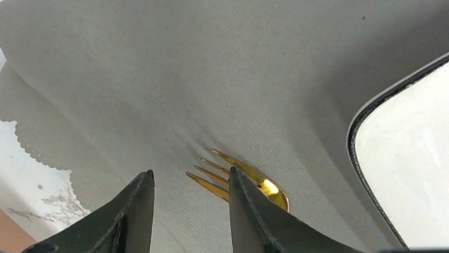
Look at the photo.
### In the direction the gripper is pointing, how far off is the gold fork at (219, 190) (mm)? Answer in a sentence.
Moving straight along its axis, the tool tip reaches the level of the gold fork at (219, 190) after 15 millimeters.

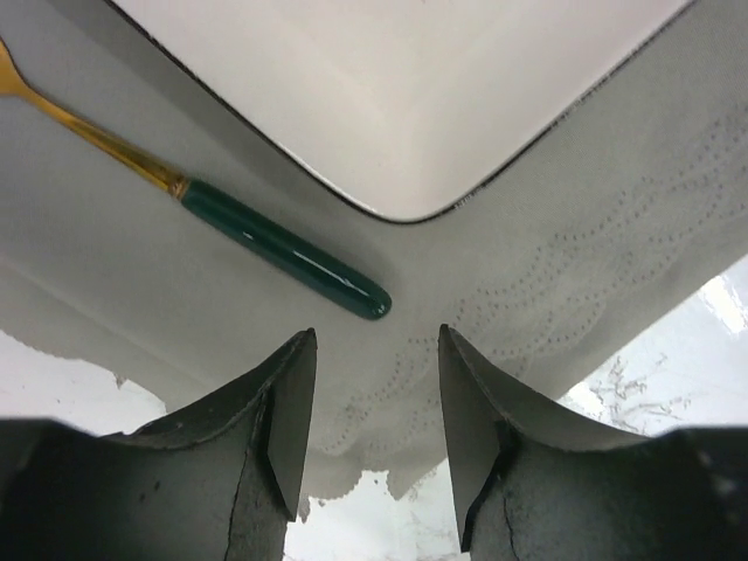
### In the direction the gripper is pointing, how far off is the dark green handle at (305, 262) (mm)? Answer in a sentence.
Moving straight along its axis, the tool tip reaches the level of the dark green handle at (305, 262) after 26 millimeters.

